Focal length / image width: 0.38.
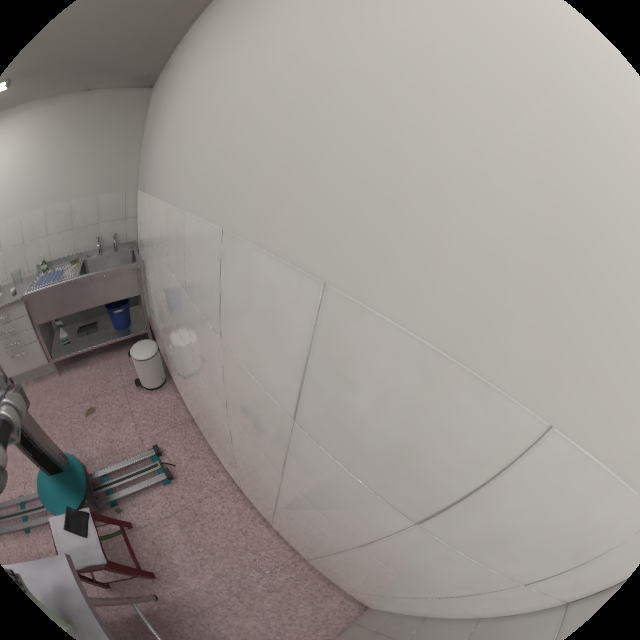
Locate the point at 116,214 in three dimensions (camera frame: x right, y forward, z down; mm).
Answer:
(-2026, 1651, -1051)

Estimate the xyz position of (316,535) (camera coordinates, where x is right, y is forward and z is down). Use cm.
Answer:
(-1.2, 60.1, 74.0)

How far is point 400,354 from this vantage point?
0.246 metres

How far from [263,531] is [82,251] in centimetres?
285.1

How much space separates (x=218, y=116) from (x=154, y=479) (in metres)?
1.802

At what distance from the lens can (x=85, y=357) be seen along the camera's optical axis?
1.633 metres

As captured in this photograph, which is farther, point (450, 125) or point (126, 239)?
point (126, 239)

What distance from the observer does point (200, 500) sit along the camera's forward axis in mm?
1068

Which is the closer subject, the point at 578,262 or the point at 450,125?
the point at 578,262

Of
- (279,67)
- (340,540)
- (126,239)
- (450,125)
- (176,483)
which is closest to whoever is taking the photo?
(450,125)

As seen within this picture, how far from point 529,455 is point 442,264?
218 mm

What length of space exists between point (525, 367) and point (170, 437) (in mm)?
1922

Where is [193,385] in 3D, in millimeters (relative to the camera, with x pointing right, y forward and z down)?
(-655, 1109, 339)

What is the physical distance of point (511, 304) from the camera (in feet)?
0.509

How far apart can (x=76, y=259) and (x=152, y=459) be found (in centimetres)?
195.0

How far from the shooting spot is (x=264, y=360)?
45.7 cm

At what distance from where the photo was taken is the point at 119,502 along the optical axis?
2.693ft

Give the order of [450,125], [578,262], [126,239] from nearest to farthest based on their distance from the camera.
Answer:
1. [578,262]
2. [450,125]
3. [126,239]

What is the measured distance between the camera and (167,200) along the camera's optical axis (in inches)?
30.61

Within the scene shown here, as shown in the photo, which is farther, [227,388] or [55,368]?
[55,368]

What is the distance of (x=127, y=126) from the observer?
1.230 metres

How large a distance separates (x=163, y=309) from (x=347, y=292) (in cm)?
138.7

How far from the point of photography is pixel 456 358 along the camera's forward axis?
0.662 ft
